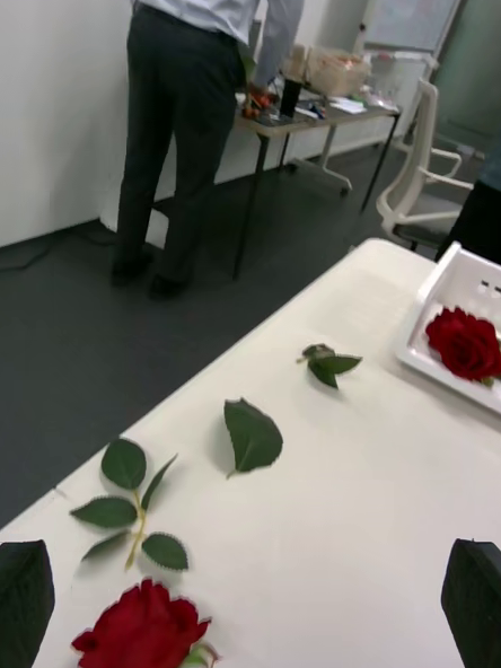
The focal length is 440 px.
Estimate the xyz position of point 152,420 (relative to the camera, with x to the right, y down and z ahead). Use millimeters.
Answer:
(-112, 99, 508)

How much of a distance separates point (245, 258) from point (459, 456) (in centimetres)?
187.0

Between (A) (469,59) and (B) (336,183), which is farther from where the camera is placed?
(A) (469,59)

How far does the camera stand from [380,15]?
299.6 centimetres

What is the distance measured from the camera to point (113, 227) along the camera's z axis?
89.03 inches

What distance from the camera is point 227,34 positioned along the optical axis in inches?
52.13

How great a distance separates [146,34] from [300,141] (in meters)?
2.419

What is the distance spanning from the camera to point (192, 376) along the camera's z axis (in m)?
1.589

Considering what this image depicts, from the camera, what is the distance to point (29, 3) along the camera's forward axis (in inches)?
59.20

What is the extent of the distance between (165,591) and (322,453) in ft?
0.808

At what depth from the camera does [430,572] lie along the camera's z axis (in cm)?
43.2

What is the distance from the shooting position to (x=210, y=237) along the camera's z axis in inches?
95.28

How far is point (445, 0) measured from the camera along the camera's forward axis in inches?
146.55

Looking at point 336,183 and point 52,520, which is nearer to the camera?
point 52,520

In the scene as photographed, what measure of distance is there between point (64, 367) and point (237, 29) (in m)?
1.210

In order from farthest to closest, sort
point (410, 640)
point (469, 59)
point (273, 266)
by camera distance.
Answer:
point (469, 59) > point (273, 266) > point (410, 640)

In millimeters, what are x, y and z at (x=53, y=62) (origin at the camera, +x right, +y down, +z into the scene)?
(-747, -1032, 1663)

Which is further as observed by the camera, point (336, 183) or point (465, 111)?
point (465, 111)

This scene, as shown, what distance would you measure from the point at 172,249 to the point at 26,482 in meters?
0.995

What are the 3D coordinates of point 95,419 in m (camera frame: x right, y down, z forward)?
(-0.479, 0.264, 1.364)

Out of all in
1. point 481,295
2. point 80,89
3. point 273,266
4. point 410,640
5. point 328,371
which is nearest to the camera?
point 410,640

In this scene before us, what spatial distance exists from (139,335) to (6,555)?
1652 mm

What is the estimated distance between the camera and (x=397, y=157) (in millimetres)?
4454
